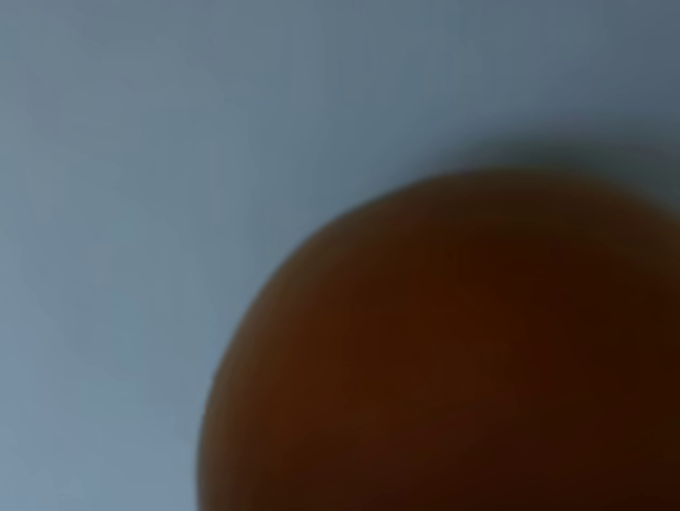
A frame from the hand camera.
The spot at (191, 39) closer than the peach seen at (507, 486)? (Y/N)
N
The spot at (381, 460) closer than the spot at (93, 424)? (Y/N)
Y
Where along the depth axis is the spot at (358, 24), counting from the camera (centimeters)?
17.6 cm
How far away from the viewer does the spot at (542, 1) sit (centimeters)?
17.1 cm
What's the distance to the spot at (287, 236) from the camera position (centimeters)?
18.0 cm
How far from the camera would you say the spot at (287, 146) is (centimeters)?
17.9 cm
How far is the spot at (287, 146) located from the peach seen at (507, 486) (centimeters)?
6.8 cm
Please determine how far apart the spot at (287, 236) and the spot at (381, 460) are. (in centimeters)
5.5 cm
